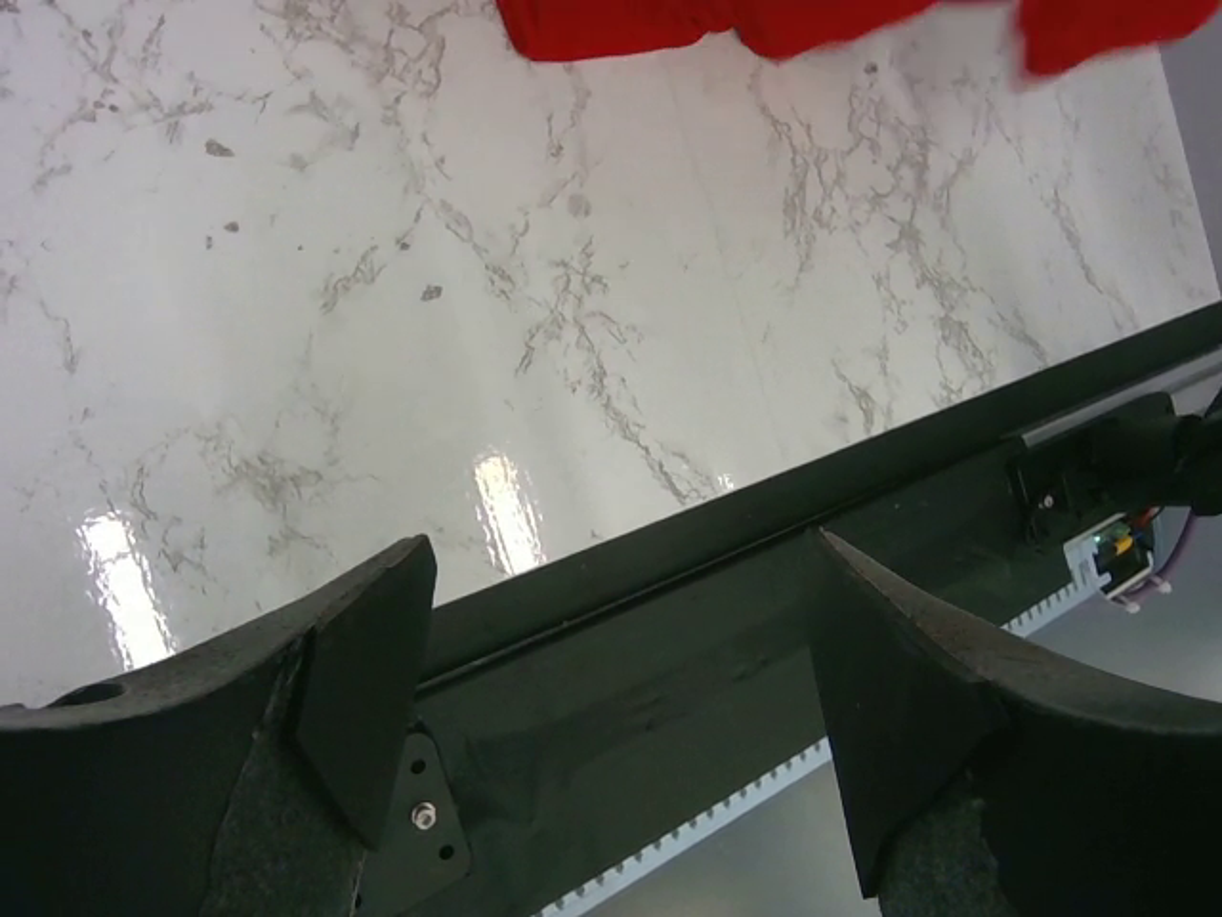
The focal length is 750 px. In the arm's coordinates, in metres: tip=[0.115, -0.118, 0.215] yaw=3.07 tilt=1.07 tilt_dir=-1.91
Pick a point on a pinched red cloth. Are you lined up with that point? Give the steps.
Pinched red cloth: pixel (554, 37)
Where the gripper would land, going straight down: (416, 555)
Error right in the image ≈ 0.059 m
Error up in the image ≈ 0.263 m
Image right, in the arm's axes = (cos(yaw), sin(yaw)) = (cos(3.07), sin(3.07)) = (-0.997, 0.072)
Image up, in the arm's axes = (-sin(yaw), cos(yaw)) = (-0.072, -0.997)
Move = error right × image right + error up × image up = 0.059 × (-0.997, 0.072) + 0.263 × (-0.072, -0.997) = (-0.078, -0.258) m
Target = tip + move = (0.115, -0.118) + (-0.078, -0.258) = (0.037, -0.376) m
Length of the move = √((-0.078)² + (-0.258)²) = 0.270 m
Lined up (within 0.02 m)? 0.270 ≥ 0.02, so no
